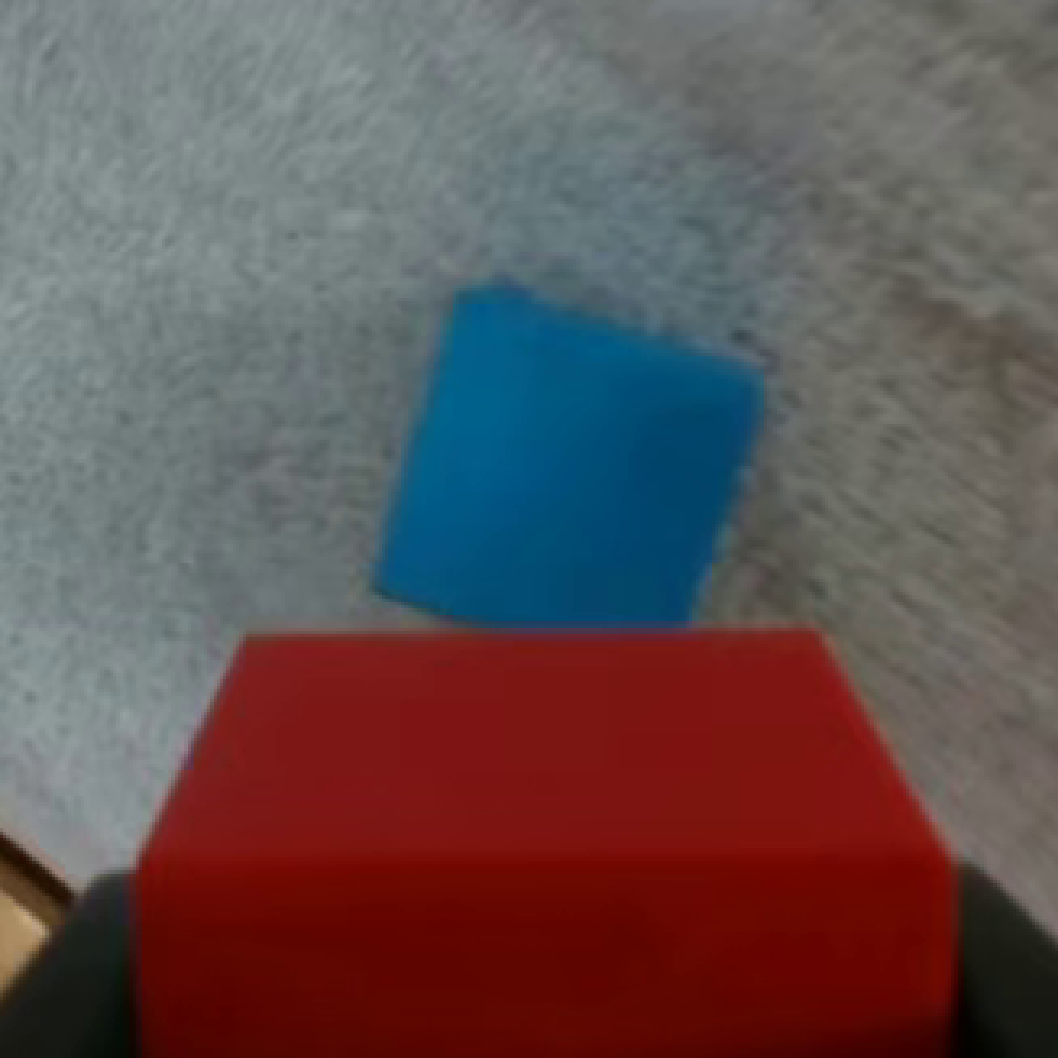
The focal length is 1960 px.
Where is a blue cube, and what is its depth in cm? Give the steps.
Location: (574, 467)
Edges: (412, 432), (724, 529)
Size in the image = sqrt((724 - 412)^2 + (529 - 432)^2) = 327 px
Real size: about 4.2 cm
Distance from the camera = focal length * real size / size in the image = 1960 * 4.2 / 327 = 25.2 cm
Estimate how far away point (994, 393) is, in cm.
28.0
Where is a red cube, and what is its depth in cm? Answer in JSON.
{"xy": [545, 930], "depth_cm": 10.0}
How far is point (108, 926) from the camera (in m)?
0.106
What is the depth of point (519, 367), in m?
0.254
